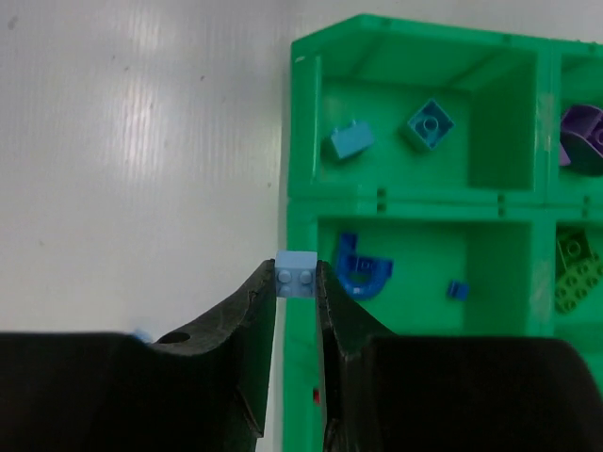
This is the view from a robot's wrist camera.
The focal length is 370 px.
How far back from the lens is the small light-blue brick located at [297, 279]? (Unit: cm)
13.6 cm
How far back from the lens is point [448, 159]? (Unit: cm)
33.1 cm
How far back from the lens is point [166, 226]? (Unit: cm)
29.4 cm
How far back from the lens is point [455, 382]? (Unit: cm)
3.1 cm
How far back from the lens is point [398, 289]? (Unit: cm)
32.5 cm
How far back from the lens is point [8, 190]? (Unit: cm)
27.3 cm
